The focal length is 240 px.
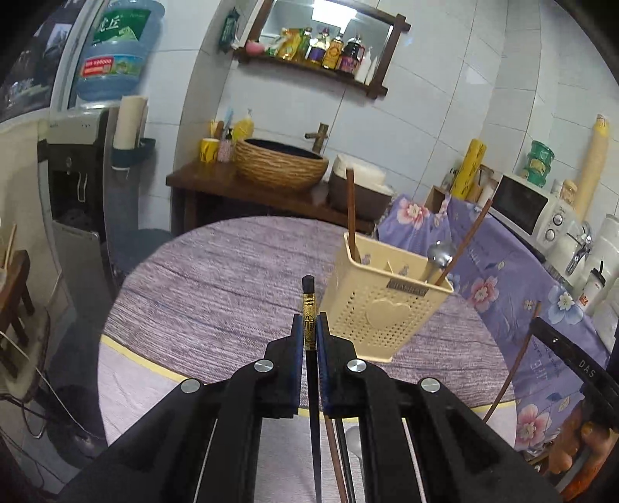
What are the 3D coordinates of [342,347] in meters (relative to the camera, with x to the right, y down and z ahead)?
(0.013, 0.035, 0.091)

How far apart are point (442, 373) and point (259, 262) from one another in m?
0.388

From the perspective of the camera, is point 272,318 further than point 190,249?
No

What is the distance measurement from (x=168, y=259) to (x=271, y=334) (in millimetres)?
221

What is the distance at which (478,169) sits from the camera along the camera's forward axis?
3.178 feet

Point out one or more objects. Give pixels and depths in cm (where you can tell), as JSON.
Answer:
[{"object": "metal spoon", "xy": [441, 254], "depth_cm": 29.1}, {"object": "cream perforated utensil holder", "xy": [381, 306], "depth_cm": 25.6}, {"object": "gold band", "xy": [308, 306]}, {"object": "woven basin", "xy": [281, 165], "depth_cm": 74.3}, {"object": "round purple table", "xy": [217, 279], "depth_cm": 36.6}]

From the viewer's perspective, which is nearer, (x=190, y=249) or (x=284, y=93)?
(x=190, y=249)

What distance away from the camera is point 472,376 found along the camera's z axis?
0.324 meters

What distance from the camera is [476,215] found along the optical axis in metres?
0.883

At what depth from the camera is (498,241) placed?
2.435 ft

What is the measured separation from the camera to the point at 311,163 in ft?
2.541

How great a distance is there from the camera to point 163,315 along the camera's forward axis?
27.2 cm

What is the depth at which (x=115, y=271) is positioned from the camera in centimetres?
61.7

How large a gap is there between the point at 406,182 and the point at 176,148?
1.168 meters

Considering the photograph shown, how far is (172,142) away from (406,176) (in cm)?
117.4

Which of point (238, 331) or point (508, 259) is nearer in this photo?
point (238, 331)

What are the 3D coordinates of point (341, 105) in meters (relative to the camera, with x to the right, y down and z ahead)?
(0.157, -0.762, 0.990)

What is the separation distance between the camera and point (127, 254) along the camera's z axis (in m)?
0.664
